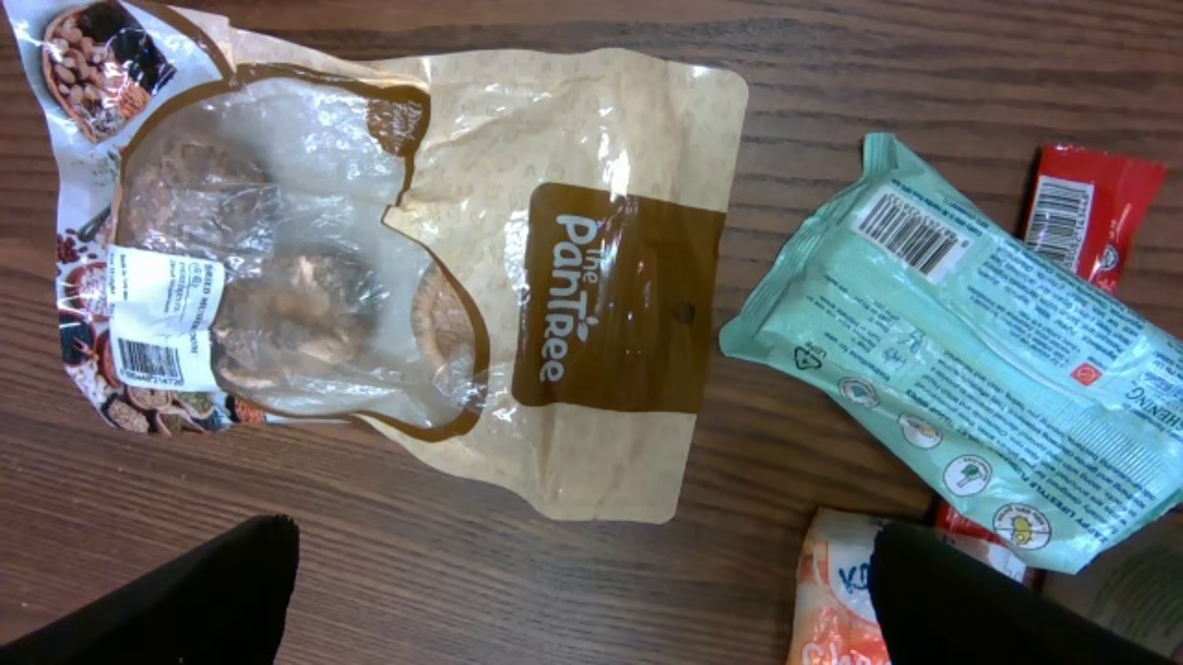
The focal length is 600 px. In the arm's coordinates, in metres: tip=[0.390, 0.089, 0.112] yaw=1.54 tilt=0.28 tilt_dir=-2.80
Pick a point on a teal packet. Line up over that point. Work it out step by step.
Teal packet: pixel (995, 368)
Where the gripper would land: (620, 384)
Gap right in the image ~ 0.106 m
Gap up in the image ~ 0.012 m
Image right, in the arm's axes = (cos(yaw), sin(yaw)) = (cos(1.54), sin(1.54)) = (0.031, 1.000)
Image up, in the arm's axes = (-sin(yaw), cos(yaw)) = (-1.000, 0.031)
Move = gap right * image right + gap up * image up = 0.106 * (0.031, 1.000) + 0.012 * (-1.000, 0.031) = (-0.009, 0.106) m
Target = tip + move = (0.390, 0.089) + (-0.009, 0.106) = (0.381, 0.195) m
Distance to move = sqrt((-0.009)**2 + 0.106**2) = 0.106 m
Lined up to begin with (within 0.02 m)? 0.106 >= 0.02, so no
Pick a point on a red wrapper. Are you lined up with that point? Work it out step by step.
Red wrapper: pixel (1095, 185)
Where the gripper would land: (620, 384)
Gap right in the image ~ 0.141 m
Gap up in the image ~ 0.063 m
Image right, in the arm's axes = (cos(yaw), sin(yaw)) = (cos(1.54), sin(1.54)) = (0.031, 1.000)
Image up, in the arm's axes = (-sin(yaw), cos(yaw)) = (-1.000, 0.031)
Move = gap right * image right + gap up * image up = 0.141 * (0.031, 1.000) + 0.063 * (-1.000, 0.031) = (-0.059, 0.143) m
Target = tip + move = (0.390, 0.089) + (-0.059, 0.143) = (0.331, 0.232) m
Distance to move = sqrt((-0.059)**2 + 0.143**2) = 0.155 m
Lined up (within 0.02 m)? 0.155 >= 0.02, so no
